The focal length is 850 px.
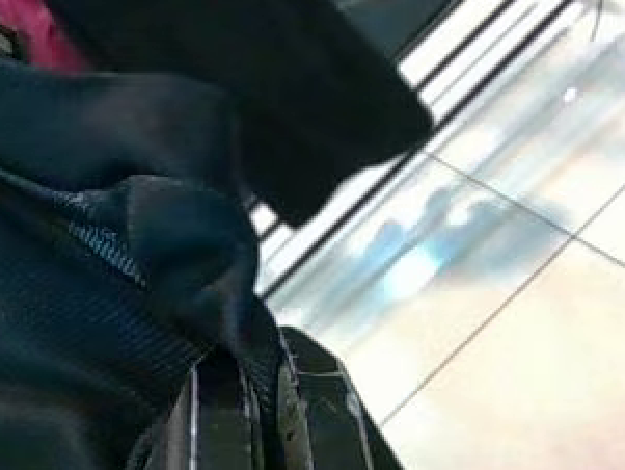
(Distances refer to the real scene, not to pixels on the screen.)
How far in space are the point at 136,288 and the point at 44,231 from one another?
0.056ft

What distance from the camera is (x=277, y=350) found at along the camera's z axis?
89mm

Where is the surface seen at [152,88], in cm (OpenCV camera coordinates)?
(-2.3, -2.1, 12.0)

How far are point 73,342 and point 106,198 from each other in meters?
0.02

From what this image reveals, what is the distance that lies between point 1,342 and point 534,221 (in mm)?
1201

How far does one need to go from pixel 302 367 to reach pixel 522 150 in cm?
130.8

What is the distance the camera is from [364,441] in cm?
7.8

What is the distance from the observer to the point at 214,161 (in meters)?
0.12

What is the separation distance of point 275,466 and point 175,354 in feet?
0.10

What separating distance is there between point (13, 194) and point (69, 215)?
0.034 feet

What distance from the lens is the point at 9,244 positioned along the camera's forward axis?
114 millimetres

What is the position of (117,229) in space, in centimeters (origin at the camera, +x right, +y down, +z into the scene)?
(-2.6, -0.1, 10.9)

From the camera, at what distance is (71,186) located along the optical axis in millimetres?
112

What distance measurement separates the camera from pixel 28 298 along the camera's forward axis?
111mm

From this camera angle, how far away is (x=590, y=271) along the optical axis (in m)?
1.15

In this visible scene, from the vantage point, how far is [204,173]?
112 mm

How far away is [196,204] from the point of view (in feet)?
0.34

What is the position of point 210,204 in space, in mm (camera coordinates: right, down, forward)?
(-13, -4, 104)
